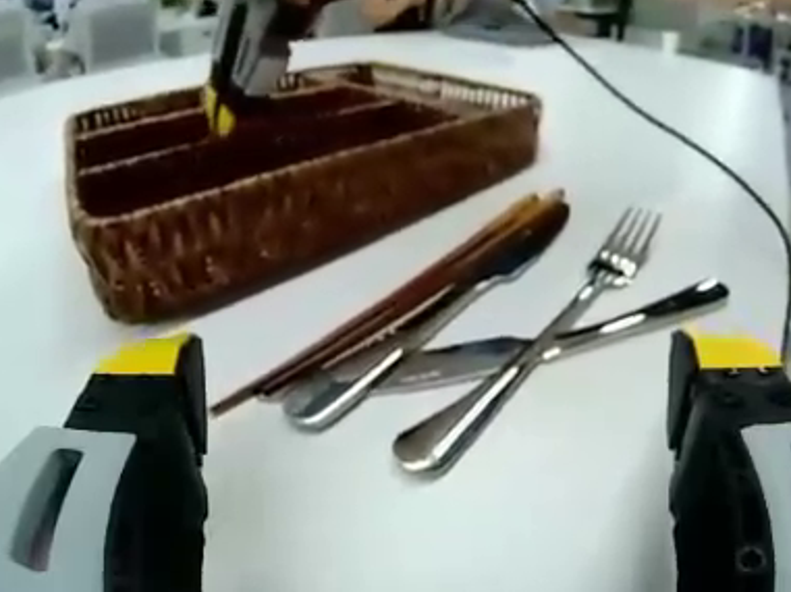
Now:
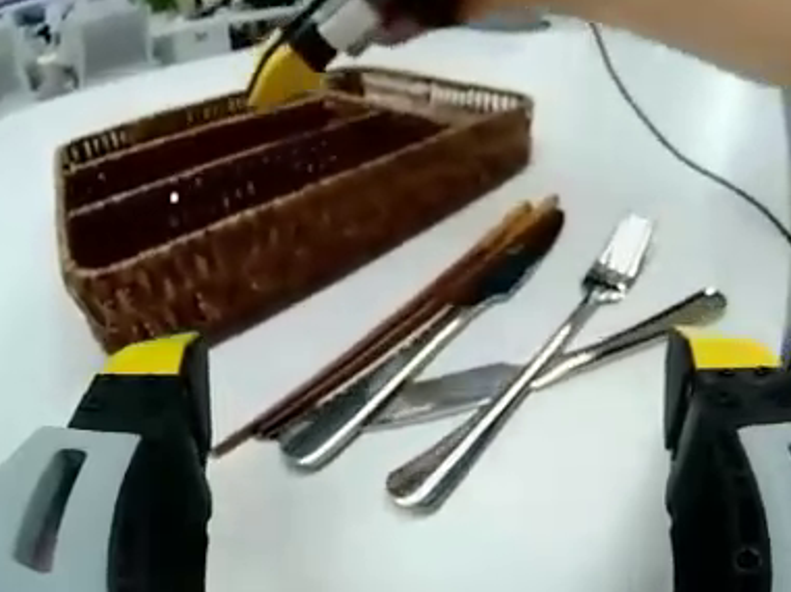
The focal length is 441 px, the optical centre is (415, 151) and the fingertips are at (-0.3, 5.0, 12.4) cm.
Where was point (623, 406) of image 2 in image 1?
[631, 382]
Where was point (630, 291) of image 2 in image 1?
[635, 277]
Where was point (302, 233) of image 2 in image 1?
[316, 202]
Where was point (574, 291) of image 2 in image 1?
[580, 275]
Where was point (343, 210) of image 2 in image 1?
[356, 185]
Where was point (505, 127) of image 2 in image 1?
[514, 123]
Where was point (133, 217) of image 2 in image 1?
[144, 179]
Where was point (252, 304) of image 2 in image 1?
[259, 271]
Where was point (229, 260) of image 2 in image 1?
[242, 223]
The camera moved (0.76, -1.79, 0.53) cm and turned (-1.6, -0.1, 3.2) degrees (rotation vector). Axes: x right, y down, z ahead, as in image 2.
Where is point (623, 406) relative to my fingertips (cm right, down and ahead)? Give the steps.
In image 1: (631, 382)
Lens distortion: too large to triangulate
Depth ≈ 13.4 cm
Right of the camera ≈ 7.9 cm
Down from the camera ≈ 9.7 cm
Offset = (right, down, depth) - fingertips = (7.9, 9.7, 13.4) - (-0.3, 5.0, 12.4) = (8.2, 4.7, 1.0) cm
Would closing now pinch that exact spot? no
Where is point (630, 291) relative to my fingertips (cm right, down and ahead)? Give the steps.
In image 1: (635, 277)
Lens distortion: too large to triangulate
Depth ≈ 19.7 cm
Right of the camera ≈ 10.9 cm
Down from the camera ≈ 7.1 cm
Offset = (right, down, depth) - fingertips = (10.9, 7.1, 19.7) - (-0.3, 5.0, 12.4) = (11.2, 2.1, 7.3) cm
Would closing now pinch that exact spot? no
